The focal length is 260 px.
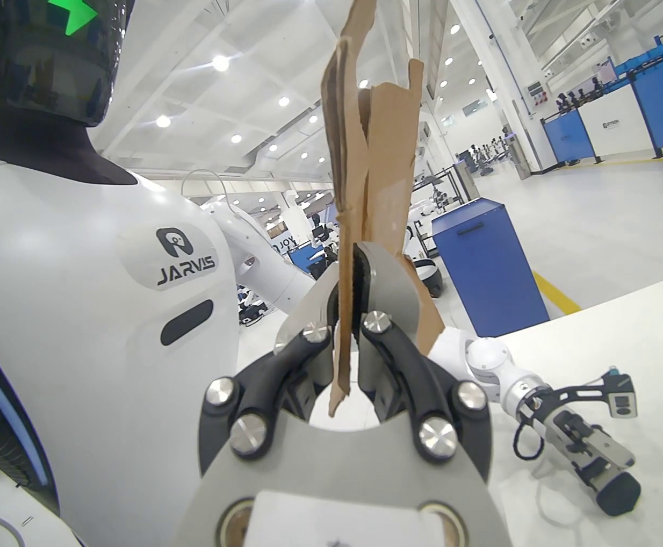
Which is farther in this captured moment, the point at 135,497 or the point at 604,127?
the point at 604,127

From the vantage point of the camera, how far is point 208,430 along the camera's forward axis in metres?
0.067

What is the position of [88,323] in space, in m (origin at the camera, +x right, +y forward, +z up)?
(-0.160, 0.167, -0.033)

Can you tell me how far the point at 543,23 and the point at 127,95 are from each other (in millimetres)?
7084

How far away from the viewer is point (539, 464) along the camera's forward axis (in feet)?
1.278

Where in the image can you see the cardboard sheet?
(383, 151)

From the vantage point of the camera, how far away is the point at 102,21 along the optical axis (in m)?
0.212

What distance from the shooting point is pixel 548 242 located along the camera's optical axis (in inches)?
99.13

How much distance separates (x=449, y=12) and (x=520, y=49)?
1457 millimetres

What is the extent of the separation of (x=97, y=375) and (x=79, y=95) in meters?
0.263

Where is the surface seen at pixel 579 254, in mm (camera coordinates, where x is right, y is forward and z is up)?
(2108, 2044, 157)

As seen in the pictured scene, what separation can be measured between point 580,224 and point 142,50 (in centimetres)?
557.8

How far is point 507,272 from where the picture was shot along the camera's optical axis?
55.06 inches

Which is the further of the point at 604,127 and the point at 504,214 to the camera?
the point at 604,127

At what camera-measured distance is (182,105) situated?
156.40 inches

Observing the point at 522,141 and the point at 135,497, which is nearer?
the point at 135,497

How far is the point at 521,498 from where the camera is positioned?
1.185 feet

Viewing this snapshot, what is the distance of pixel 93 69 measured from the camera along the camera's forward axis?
22.5 cm
